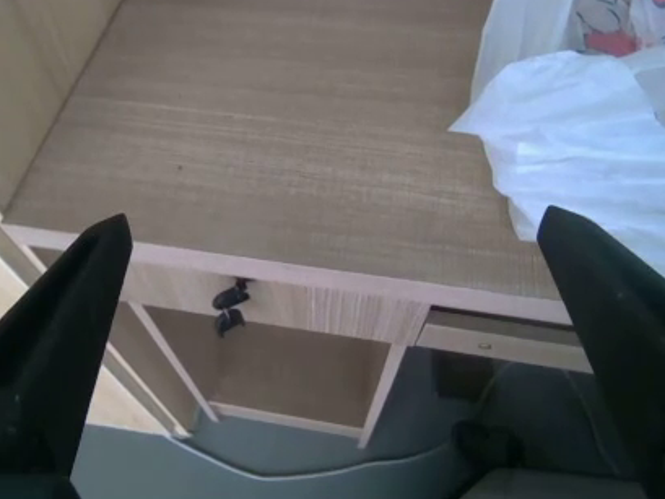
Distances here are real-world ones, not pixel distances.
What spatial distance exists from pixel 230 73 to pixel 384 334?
0.809ft

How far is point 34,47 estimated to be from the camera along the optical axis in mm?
359

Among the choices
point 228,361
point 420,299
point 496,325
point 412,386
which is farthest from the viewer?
point 412,386

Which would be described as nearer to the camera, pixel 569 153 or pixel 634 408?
pixel 634 408

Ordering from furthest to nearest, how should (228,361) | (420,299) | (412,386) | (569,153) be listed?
(412,386), (228,361), (420,299), (569,153)

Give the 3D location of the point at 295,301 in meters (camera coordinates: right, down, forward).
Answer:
(-0.030, 0.040, 0.408)

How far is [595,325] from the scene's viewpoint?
110mm

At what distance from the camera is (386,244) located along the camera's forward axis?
13.56 inches

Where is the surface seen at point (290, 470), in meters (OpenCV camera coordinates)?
(-0.073, 0.372, 0.886)

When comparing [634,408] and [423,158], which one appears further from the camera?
[423,158]

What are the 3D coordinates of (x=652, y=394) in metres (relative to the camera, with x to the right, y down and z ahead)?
(0.053, 0.024, 0.093)

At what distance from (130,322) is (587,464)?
777 mm

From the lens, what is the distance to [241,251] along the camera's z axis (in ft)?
1.105

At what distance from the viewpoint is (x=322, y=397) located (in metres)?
0.837

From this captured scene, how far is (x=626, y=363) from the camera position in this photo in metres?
0.100

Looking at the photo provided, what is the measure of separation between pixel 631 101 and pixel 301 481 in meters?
0.786

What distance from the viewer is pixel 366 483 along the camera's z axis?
0.881m

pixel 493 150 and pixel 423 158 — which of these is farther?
pixel 423 158

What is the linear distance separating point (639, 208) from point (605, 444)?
78.4 centimetres

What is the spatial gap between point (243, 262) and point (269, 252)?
0.018m

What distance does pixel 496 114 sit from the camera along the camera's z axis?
0.949 feet

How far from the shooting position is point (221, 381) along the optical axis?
33.03 inches

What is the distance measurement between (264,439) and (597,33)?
0.758m
